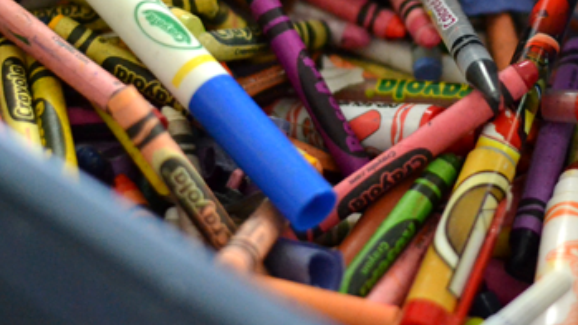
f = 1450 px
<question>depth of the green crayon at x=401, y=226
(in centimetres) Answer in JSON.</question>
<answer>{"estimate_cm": 42.2}</answer>
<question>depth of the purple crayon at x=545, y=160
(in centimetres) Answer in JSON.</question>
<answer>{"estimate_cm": 45.5}</answer>
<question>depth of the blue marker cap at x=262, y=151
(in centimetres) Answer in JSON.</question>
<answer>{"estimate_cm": 40.6}</answer>
